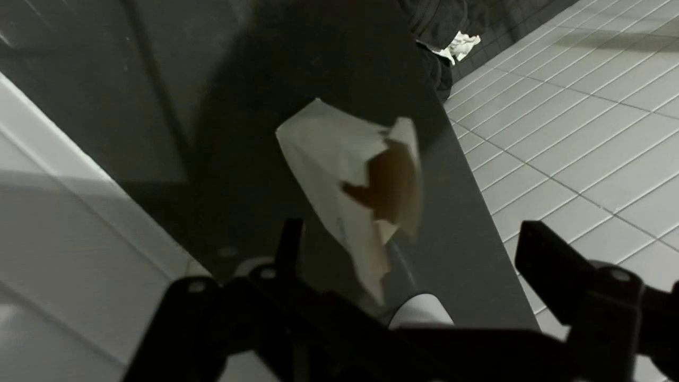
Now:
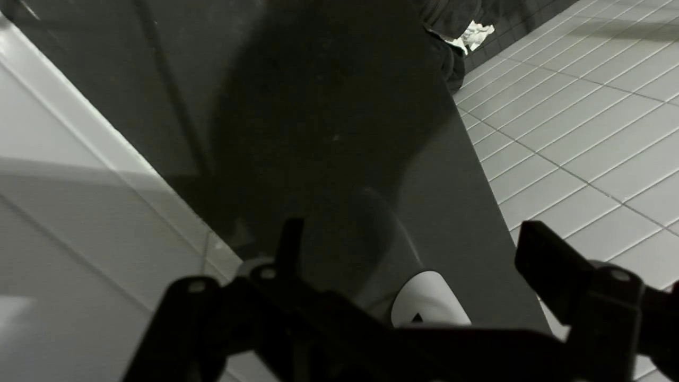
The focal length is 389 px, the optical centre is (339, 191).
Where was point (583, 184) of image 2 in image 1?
[574, 195]
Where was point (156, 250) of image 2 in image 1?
[129, 287]
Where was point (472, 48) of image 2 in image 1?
[459, 58]
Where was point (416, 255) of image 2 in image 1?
[411, 278]
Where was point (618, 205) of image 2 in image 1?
[610, 216]
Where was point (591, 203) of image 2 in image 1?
[583, 214]
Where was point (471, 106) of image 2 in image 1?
[459, 116]
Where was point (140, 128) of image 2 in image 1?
[112, 151]
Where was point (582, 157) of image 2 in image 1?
[572, 167]
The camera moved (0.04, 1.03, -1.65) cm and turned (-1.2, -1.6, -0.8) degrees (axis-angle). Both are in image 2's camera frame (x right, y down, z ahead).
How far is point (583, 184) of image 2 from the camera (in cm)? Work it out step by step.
Match in image 1: (574, 195)
Lens distortion: small
Without the rotation = (574, 195) rotated by (1.2, 1.6, 0.8) degrees = (589, 190)
Parallax in x = 589 - 583 = 6 px, too small to triangulate
Depth: about 71.2 cm
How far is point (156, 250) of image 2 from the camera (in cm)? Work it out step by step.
Match in image 1: (129, 287)
Lens distortion: small
Without the rotation = (129, 287) rotated by (1.2, 1.6, 0.8) degrees = (143, 274)
Parallax in y = 274 - 250 = 24 px
Pixels from centre = 274 - 191 = 83 px
Depth = (focal length * move down - pixels from centre * move ahead) / parallax = (389 * 1.03 - 83 * (-1.65)) / 24 = (400.67 - (-136.95)) / 24 = 537.62 / 24 = 22.4 cm
